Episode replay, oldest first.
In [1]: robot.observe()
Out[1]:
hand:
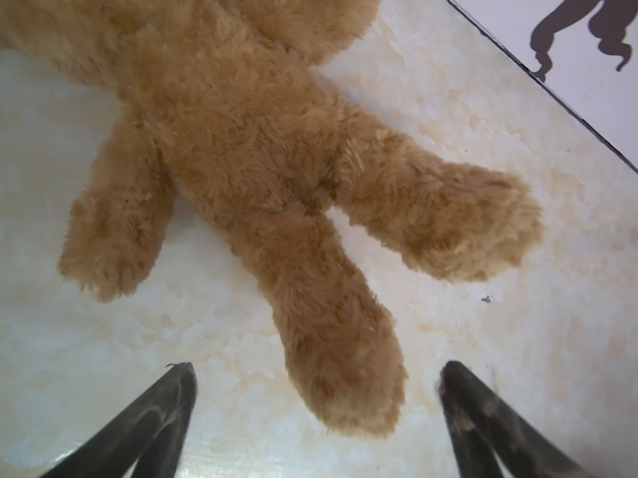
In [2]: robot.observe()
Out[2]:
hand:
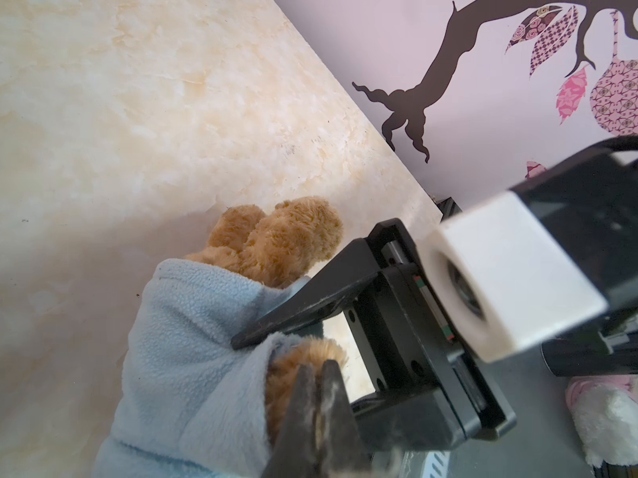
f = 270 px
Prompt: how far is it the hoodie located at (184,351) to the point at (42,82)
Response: Roughly 308 mm.

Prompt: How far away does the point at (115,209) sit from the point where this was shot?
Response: It's 246 mm away.

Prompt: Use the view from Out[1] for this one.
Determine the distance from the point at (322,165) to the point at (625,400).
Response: ~503 mm

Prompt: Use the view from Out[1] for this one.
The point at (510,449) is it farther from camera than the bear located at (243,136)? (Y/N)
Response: N.

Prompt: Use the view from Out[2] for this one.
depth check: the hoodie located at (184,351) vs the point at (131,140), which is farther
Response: That would be the point at (131,140).

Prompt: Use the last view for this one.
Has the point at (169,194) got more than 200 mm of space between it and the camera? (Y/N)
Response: Y.

